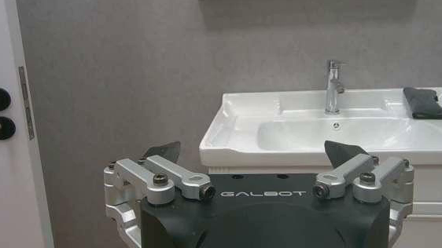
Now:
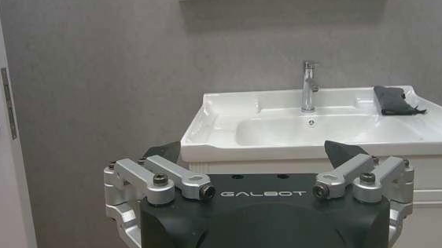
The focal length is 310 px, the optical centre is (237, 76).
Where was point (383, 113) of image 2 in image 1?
[414, 116]
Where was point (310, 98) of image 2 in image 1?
[334, 99]
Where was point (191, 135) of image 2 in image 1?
[210, 138]
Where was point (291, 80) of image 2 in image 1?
[315, 80]
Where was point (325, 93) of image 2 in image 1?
[351, 95]
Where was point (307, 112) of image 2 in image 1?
[331, 114]
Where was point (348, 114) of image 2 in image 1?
[376, 117]
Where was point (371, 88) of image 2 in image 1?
[401, 89]
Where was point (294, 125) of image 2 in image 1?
[318, 128]
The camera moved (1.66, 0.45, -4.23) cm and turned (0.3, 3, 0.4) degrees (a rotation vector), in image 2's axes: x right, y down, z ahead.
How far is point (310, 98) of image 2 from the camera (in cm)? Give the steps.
In image 1: (334, 99)
Lens distortion: small
With the camera's turn undone = (334, 99) rotated by (-0.3, -3, -0.4) degrees = (317, 100)
Shift in x = 317 - 310 = 7 px, too small to triangulate
Estimated depth ≈ 112.5 cm
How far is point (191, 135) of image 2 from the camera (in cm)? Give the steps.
In image 1: (210, 138)
Lens distortion: small
With the camera's turn undone = (210, 138) rotated by (-0.3, -3, -0.4) degrees = (194, 140)
Shift in y = 140 - 135 = 5 px, too small to triangulate
Estimated depth ≈ 84.4 cm
